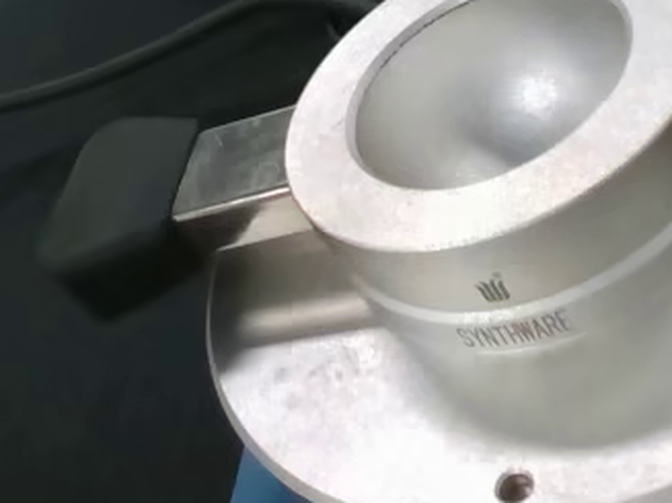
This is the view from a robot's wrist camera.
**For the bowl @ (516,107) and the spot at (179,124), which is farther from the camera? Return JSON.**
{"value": "spot at (179,124)"}

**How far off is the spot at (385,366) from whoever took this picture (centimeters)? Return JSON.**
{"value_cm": 22.1}

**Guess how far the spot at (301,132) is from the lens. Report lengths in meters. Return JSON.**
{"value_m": 0.230}

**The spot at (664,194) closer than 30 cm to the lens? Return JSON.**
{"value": true}

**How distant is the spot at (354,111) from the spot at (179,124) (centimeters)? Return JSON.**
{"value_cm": 4.7}

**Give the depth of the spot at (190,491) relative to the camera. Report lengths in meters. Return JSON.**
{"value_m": 0.353}

